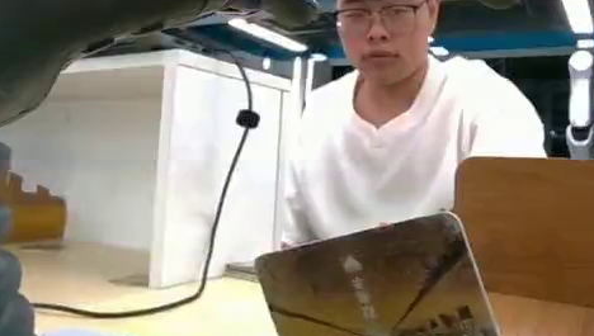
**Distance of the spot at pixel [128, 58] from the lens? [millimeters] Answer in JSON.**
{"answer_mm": 622}

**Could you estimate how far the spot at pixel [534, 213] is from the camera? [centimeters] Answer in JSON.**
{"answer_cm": 22.7}

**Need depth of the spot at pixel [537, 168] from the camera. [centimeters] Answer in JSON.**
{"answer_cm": 22.5}

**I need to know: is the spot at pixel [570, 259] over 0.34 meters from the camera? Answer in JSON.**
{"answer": false}

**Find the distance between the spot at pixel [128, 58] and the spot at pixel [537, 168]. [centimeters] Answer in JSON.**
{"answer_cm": 50.3}

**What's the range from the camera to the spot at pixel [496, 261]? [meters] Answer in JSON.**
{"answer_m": 0.238}

